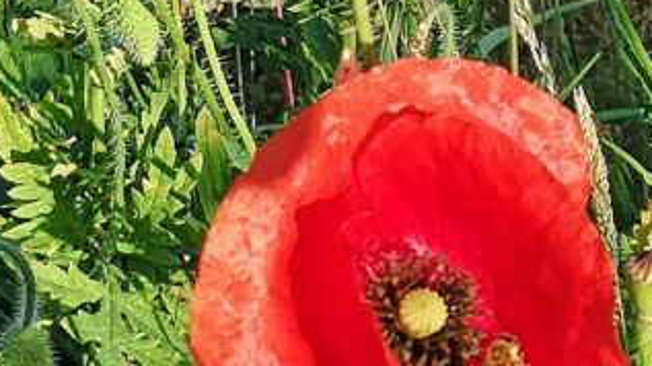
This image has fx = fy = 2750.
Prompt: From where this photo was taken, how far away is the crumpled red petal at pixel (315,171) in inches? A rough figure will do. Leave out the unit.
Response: 14

